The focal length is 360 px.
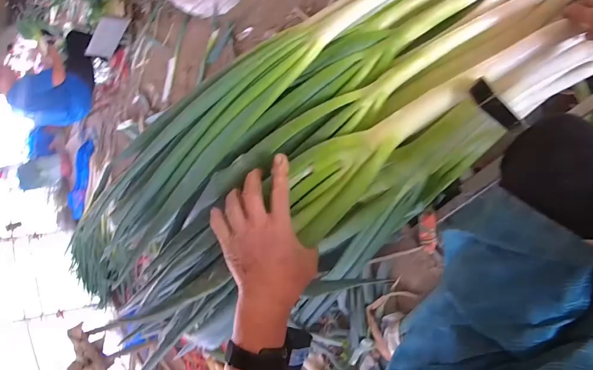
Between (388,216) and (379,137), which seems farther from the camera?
(388,216)

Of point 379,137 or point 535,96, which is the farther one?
point 535,96

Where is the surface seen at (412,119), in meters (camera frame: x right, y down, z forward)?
(0.120, -0.072, 0.368)

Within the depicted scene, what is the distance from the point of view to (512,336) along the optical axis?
0.258 metres

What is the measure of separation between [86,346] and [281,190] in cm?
153.6

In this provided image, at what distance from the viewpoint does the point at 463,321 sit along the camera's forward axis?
0.287 metres

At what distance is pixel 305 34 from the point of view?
0.447 metres

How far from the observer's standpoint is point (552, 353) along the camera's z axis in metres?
0.236

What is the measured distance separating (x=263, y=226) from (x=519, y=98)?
36.5 centimetres

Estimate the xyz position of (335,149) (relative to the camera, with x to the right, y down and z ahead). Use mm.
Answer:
(42, -39, 394)

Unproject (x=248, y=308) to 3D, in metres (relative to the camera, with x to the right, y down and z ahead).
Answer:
(-0.052, 0.122, 0.351)

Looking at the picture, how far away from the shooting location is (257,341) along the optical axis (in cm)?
33.1

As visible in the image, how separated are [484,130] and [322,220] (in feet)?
0.823

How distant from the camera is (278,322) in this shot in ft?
1.127

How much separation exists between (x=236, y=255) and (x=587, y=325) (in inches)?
14.56

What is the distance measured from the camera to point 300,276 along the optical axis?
0.372 metres

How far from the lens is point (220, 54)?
1.377m

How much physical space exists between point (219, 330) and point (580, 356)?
1.429ft

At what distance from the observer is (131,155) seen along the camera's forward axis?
0.602 meters

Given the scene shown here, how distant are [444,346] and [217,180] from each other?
1.069ft
